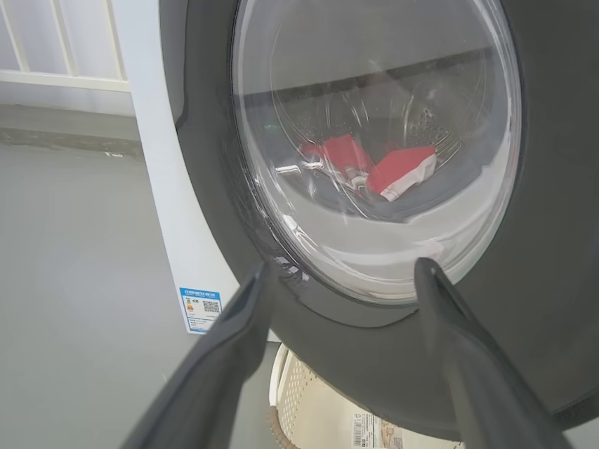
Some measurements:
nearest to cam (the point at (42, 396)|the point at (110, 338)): the point at (42, 396)
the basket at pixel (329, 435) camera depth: 20.8 inches
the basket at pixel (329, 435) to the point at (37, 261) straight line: 29.8 inches
